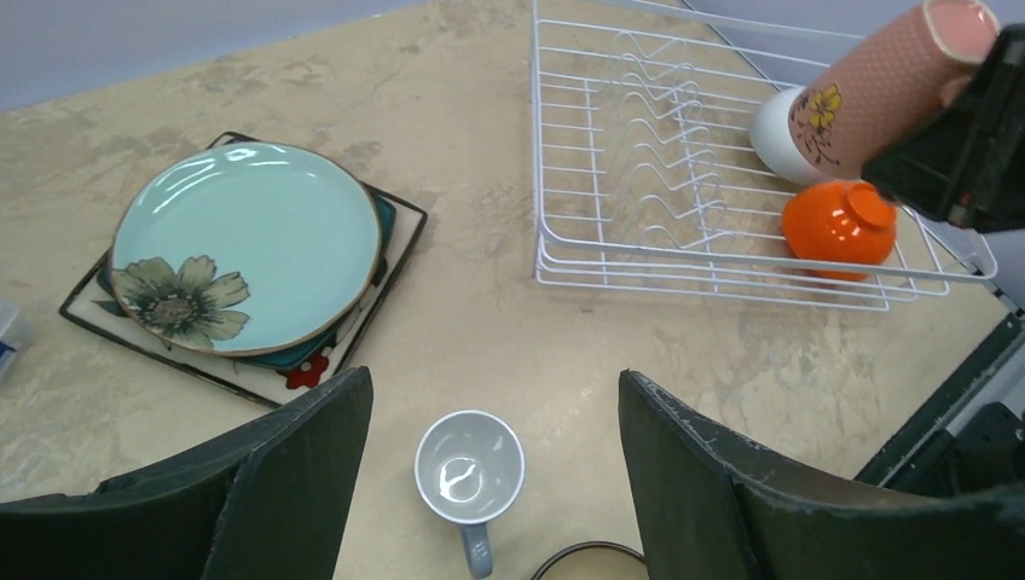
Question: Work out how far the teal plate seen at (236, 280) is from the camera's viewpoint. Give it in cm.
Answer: About 41.0 centimeters

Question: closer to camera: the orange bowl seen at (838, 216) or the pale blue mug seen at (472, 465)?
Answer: The pale blue mug

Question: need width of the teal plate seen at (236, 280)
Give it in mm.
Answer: About 199 millimeters

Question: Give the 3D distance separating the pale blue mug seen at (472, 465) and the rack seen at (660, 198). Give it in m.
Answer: About 0.346 meters

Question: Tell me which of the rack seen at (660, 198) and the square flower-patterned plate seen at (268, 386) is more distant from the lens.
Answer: The rack

